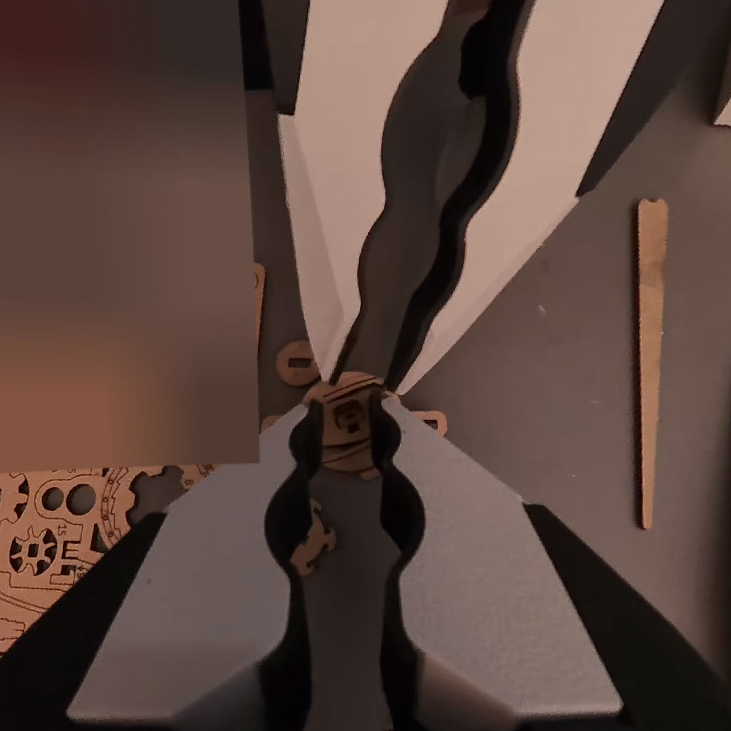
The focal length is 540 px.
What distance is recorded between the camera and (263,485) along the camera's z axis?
98 mm

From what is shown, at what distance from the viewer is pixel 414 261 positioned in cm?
19.0

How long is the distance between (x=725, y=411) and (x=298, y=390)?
0.127 meters

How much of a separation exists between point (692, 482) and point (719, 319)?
51 mm

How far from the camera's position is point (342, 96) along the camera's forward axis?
0.114m

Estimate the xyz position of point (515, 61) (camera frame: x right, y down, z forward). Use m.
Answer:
(0.028, -0.056, 0.116)

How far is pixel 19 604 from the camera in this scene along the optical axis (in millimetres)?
155

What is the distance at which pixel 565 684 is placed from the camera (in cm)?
6.2

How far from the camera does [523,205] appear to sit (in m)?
0.128

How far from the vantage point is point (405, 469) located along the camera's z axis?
10.3 cm

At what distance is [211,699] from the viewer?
5.9cm

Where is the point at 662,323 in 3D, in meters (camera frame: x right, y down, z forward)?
(0.089, -0.010, 0.171)

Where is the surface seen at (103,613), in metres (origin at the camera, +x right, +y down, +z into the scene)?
(-0.037, 0.035, 0.071)

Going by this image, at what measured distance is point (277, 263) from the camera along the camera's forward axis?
0.195 meters
